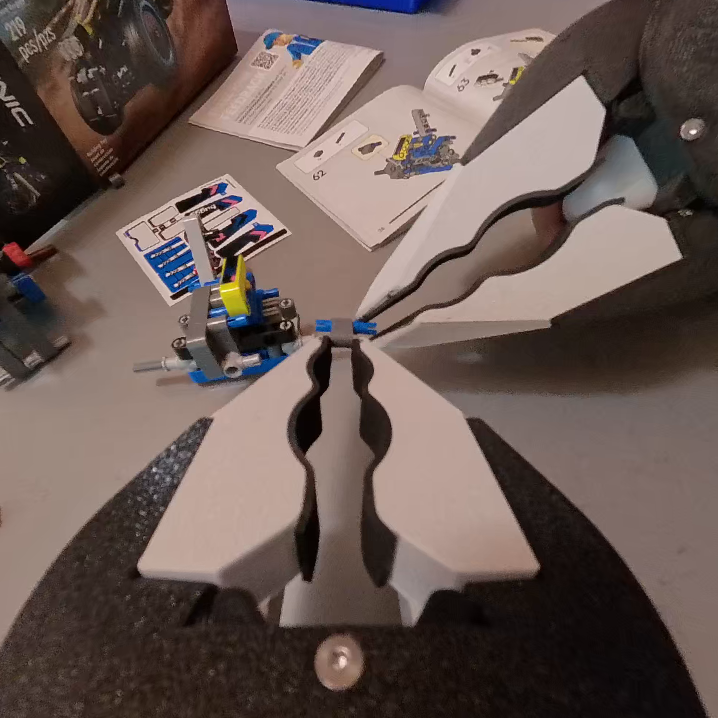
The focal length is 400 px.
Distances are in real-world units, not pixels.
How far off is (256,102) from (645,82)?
0.280 meters

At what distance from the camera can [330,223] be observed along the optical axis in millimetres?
255

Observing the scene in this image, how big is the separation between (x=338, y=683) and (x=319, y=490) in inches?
4.79

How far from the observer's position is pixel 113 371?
0.203 metres

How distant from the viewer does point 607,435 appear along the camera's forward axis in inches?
7.02

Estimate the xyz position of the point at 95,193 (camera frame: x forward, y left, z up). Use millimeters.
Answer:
(278, 184, 113)

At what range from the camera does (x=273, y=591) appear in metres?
0.069

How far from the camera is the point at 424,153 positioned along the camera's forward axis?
270mm

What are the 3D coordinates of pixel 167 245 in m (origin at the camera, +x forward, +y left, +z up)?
(0.250, 0.120, 0.069)

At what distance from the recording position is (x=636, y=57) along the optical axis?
0.418 feet

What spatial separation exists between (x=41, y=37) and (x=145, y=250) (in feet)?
0.377

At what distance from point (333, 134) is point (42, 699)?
31.5 centimetres

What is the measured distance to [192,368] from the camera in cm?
18.5

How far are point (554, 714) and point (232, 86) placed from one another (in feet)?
1.328

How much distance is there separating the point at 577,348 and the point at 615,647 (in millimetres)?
169

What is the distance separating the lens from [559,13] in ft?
1.247

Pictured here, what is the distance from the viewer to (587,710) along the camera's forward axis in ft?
0.146

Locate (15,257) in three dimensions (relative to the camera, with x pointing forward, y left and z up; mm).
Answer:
(233, 204, 59)
